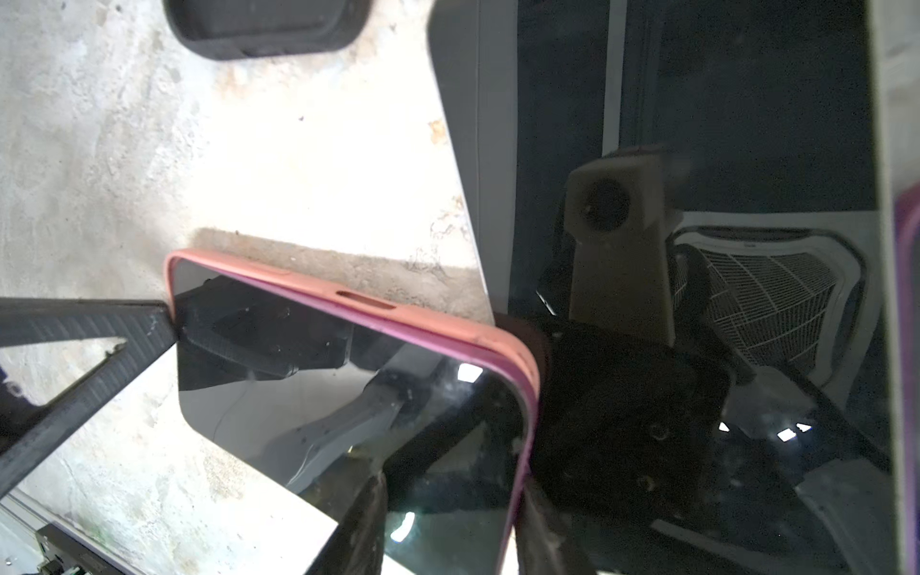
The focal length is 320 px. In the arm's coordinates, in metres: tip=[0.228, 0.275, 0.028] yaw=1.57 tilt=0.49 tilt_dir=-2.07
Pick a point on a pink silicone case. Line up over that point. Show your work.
Pink silicone case: at (474, 342)
Going straight down, the gripper lands at: (439, 495)
Error right in the picture: about 0.008 m
Error up in the picture: about 0.045 m
Picture right, in the arm's axes = (cos(yaw), sin(yaw)) = (cos(1.57), sin(1.57)) = (0.001, 1.000)
Picture up, in the arm's axes = (-sin(yaw), cos(yaw)) = (-1.000, 0.001)
Move = error right * picture right + error up * picture up = 0.008 * (0.001, 1.000) + 0.045 * (-1.000, 0.001) = (-0.045, 0.008) m
Target = tip + move = (0.228, 0.275) + (-0.045, 0.008) = (0.183, 0.283) m
Length of the move = sqrt((-0.045)^2 + 0.008^2) = 0.046 m
Lined up before the move (within 0.02 m)? 0.046 >= 0.02, so no
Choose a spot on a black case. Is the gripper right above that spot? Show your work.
Black case: at (222, 28)
Going straight down, the gripper lands at: (439, 495)
Error right in the picture: about -0.082 m
Error up in the picture: about 0.130 m
Picture right, in the arm's axes = (cos(yaw), sin(yaw)) = (cos(1.57), sin(1.57)) = (0.001, 1.000)
Picture up, in the arm's axes = (-sin(yaw), cos(yaw)) = (-1.000, 0.001)
Move = error right * picture right + error up * picture up = -0.082 * (0.001, 1.000) + 0.130 * (-1.000, 0.001) = (-0.130, -0.082) m
Target = tip + move = (0.228, 0.275) + (-0.130, -0.082) = (0.098, 0.193) m
Length of the move = sqrt((-0.130)^2 + (-0.082)^2) = 0.154 m
Lined up (within 0.02 m)? 0.154 >= 0.02, so no
